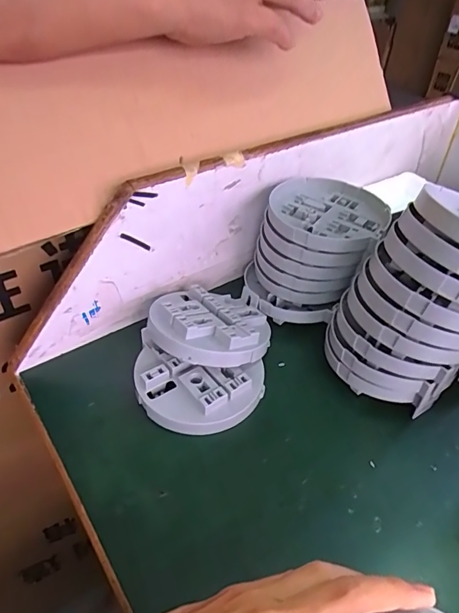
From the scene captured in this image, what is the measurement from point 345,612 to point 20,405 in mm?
388

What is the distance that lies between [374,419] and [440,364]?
7.1cm

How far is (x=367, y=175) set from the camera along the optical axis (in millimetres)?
518

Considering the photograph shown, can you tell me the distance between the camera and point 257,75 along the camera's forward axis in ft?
1.35

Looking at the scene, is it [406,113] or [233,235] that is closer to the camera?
[233,235]

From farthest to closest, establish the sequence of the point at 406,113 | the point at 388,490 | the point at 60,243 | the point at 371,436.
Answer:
the point at 406,113
the point at 60,243
the point at 371,436
the point at 388,490

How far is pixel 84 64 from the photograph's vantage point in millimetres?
307

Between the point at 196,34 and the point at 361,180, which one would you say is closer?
the point at 196,34

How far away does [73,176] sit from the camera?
58.3 cm

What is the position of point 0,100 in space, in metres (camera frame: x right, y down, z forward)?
(-0.174, -0.157, 0.336)

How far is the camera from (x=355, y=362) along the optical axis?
1.121ft

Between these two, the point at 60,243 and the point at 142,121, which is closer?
the point at 60,243

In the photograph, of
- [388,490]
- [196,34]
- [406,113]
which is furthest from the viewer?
[406,113]

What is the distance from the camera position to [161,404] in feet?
1.11

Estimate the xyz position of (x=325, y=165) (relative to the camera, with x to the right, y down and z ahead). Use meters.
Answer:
(0.101, -0.148, 0.465)

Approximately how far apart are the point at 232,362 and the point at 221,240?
135mm

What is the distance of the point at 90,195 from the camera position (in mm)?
643

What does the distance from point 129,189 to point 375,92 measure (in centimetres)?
34.4

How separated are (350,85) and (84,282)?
1.177 ft

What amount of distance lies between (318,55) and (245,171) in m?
0.14

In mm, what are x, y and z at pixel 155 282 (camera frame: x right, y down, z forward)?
(-68, -22, 404)

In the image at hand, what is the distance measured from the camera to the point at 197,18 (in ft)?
1.16

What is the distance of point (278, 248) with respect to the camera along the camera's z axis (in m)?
0.39
